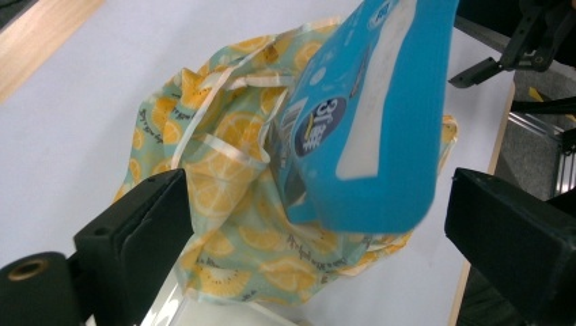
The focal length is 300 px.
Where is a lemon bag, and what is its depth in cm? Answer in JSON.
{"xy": [257, 258], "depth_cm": 21.1}
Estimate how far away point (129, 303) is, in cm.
6.3
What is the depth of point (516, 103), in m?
1.222
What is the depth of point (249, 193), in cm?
21.3
